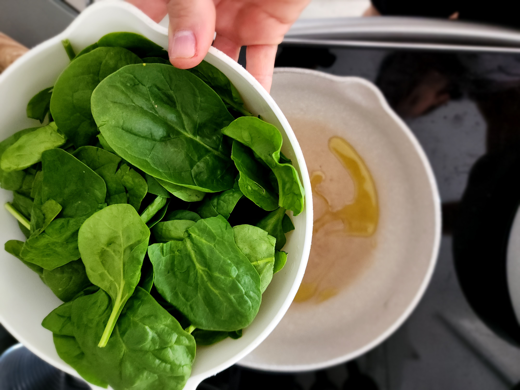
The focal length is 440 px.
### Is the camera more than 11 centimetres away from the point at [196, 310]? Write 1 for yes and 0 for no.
1

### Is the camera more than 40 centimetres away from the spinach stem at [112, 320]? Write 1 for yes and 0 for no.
0

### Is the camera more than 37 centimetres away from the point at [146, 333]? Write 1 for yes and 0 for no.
0

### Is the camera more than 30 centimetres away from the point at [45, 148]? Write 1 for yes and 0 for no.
0

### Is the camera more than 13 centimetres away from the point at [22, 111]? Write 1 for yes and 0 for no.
1

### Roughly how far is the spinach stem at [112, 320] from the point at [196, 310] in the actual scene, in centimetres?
approximately 4.1 centimetres

